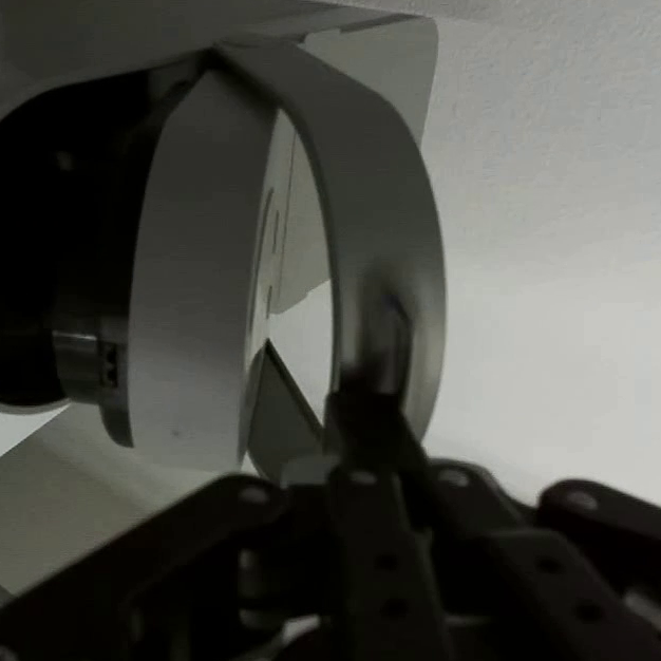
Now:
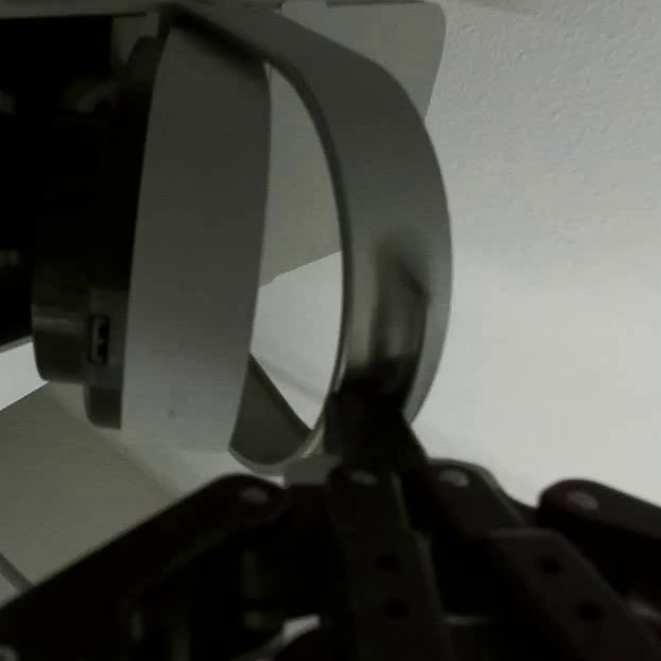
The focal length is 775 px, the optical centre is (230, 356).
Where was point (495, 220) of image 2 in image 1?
[478, 222]
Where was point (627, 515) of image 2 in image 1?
on the gripper
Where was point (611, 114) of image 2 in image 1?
[582, 114]
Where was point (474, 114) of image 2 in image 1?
[449, 124]
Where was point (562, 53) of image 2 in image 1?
[530, 61]
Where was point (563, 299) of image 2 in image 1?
[549, 292]
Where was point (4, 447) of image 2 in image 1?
out of view
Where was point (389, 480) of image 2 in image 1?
on the gripper
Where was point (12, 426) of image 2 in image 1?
out of view
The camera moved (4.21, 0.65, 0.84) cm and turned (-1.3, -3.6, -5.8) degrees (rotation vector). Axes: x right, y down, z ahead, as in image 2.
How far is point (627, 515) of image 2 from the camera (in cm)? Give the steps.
Same point in image 1: it moves with the camera, so can't triangulate
Depth by eye ≈ 11.6 cm
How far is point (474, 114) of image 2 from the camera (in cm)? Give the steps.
Same point in image 1: (449, 124)
Lens distortion: small
Without the rotation = (449, 124) rotated by (1.3, 3.6, 5.8) degrees = (528, 126)
Disparity in x = 528 − 474 = 54 px
Pixels from centre = 528 − 230 = 298 px
Depth = (focal length × move right − pixels from centre × move ahead) / disparity = (775 × 4.21 − 298 × 0.84) / 54 = (3262.75 − 250.32) / 54 = 3012.43 / 54 = 55.8 cm
